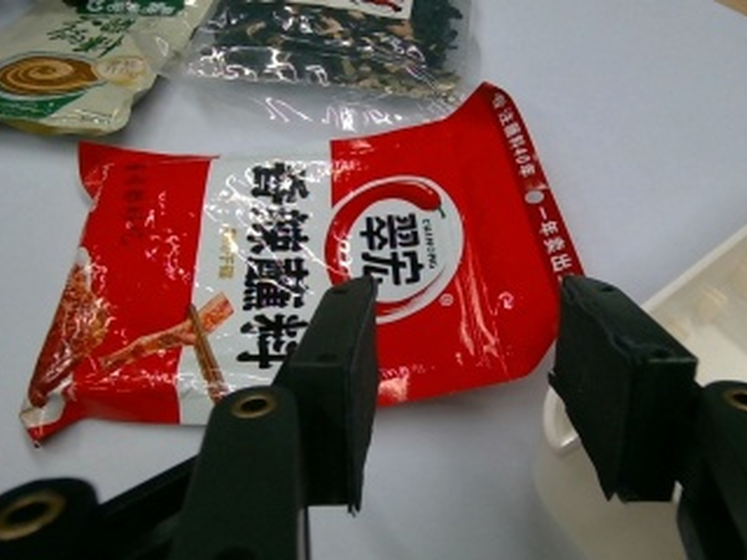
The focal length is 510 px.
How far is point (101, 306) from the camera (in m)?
0.199
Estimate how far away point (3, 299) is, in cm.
22.1
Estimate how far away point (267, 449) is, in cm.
6.0
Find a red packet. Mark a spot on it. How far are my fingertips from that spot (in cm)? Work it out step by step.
Where the fingertips would meet: pixel (464, 309), depth ≈ 11.2 cm
Red packet: pixel (419, 208), depth ≈ 23.9 cm
Forward = object depth − fingertip depth = 23.9 − 11.2 = 12.7 cm
Right of the fingertips ≈ -1.1 cm
Down from the fingertips ≈ -4.0 cm
Total distance = √(forward² + right² + down²) = √(12.7² + (-1.1)² + (-4.0)²) = 13.4 cm
